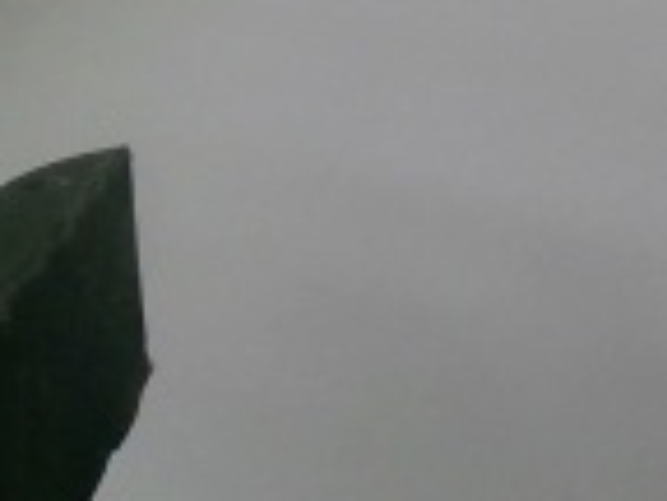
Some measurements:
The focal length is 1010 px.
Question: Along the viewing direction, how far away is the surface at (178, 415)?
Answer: About 23.0 centimeters.

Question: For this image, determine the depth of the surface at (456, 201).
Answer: About 25.6 centimeters.

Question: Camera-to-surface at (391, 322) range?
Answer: About 23.8 centimeters.

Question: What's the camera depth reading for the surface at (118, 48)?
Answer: About 29.7 centimeters.

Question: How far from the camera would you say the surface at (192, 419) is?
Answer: About 22.9 centimeters.

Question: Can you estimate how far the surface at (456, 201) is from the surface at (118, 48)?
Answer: About 11.3 centimeters.

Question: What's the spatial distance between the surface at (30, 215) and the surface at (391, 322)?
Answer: About 15.9 centimeters.

